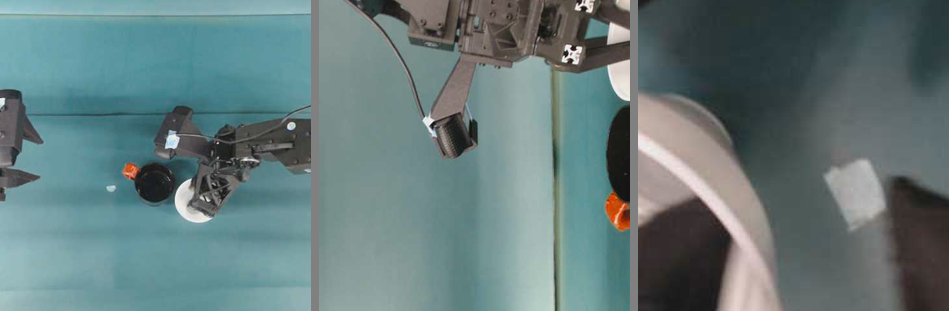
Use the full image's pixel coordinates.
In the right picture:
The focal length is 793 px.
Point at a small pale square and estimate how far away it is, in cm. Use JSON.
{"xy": [855, 193], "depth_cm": 20.1}
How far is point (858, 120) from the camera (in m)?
0.193
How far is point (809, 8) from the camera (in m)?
0.183
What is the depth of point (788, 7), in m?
0.183
